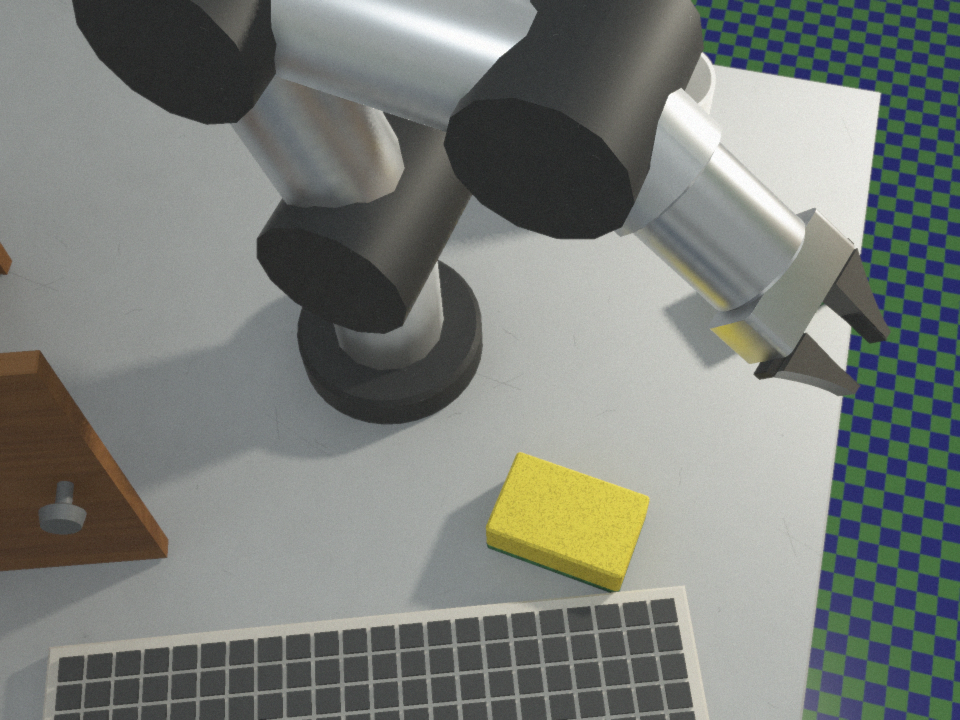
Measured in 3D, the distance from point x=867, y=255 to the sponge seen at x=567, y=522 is 57.1 inches.
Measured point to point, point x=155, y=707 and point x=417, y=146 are 15.8 inches apart.
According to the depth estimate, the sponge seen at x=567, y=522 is 32.5 inches from the camera.
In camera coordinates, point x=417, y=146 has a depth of 30.1 inches.
